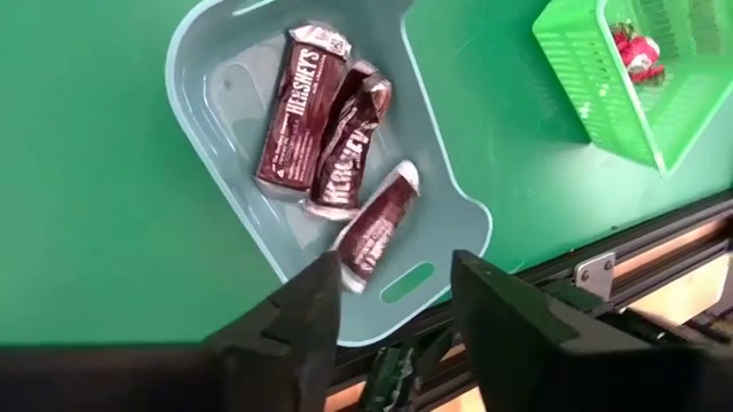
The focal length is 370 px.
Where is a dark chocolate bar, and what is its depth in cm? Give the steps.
Pixel: (314, 68)
Opposite edges: (282, 197), (323, 25)
Size in pixels = sqrt((323 - 282)^2 + (197 - 25)^2) = 177 px
Real size ≈ 8.8 cm
Distance from the camera = focal length * real size / size in pixels = 370 * 8.8 / 177 = 18.4 cm
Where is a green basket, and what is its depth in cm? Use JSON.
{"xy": [632, 126], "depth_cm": 24.5}
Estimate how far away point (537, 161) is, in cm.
27.9
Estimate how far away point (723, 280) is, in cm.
46.8
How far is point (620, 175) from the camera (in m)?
0.329
